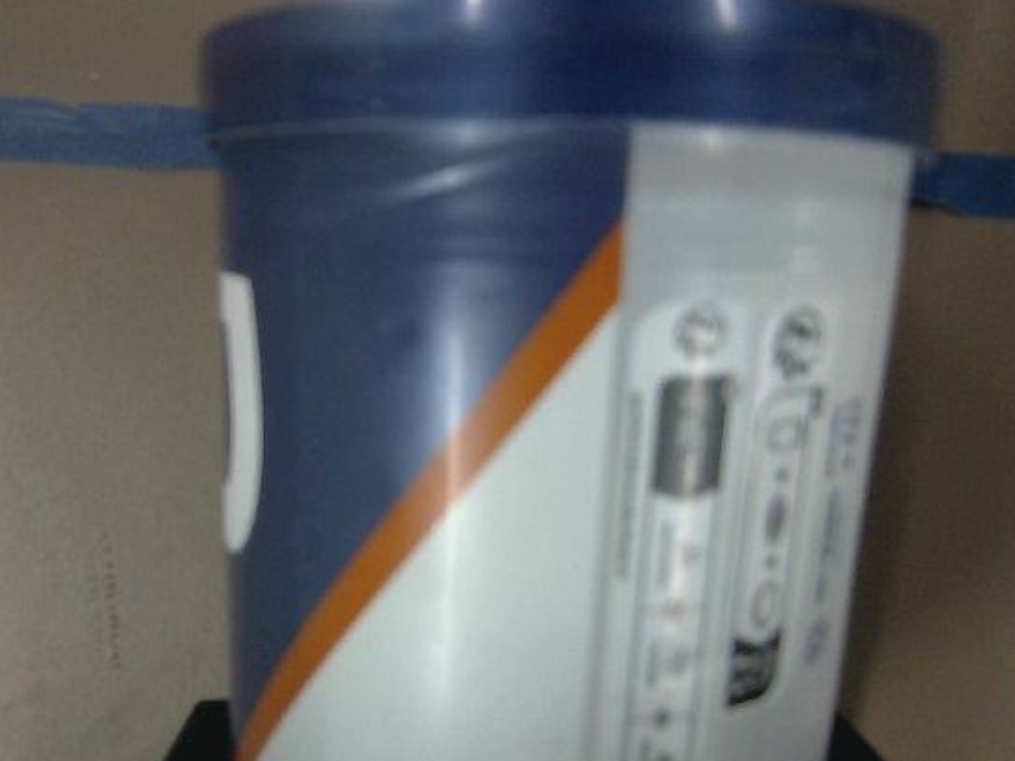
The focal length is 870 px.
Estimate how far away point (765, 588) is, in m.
0.077
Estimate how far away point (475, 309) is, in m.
0.070
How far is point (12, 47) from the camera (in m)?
0.135
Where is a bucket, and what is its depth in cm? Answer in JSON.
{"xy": [565, 236], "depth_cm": 6.7}
